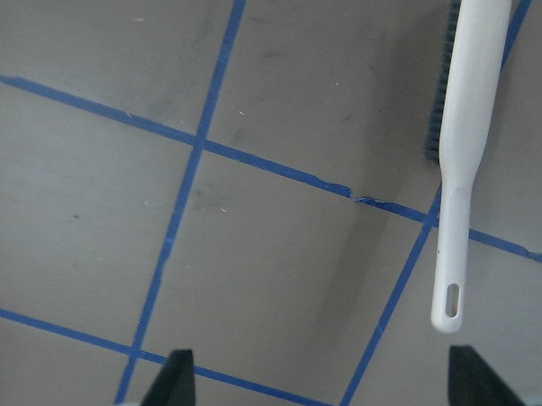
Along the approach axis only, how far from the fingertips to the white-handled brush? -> 19cm
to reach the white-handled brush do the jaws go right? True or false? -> true
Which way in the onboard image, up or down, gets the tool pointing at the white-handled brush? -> up
